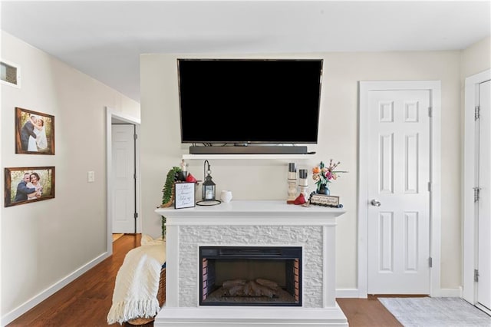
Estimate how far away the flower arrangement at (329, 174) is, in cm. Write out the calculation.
Opposite edges: (340, 162), (315, 192)
Actual span: about 34.6 cm
Span in pixels = sqrt((340 - 315)^2 + (192 - 162)^2) = 39 px
Focal length: about 290 px
Distance = focal length * actual span / span in pixels = 290 * 34.6 / 39 = 257.3 cm
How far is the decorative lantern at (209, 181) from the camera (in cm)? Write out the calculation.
Opposite edges: (208, 160), (208, 201)
Actual span: about 36.5 cm
Span in pixels = 201 - 160 = 41 px
Distance = focal length * actual span / span in pixels = 290 * 36.5 / 41 = 258.2 cm
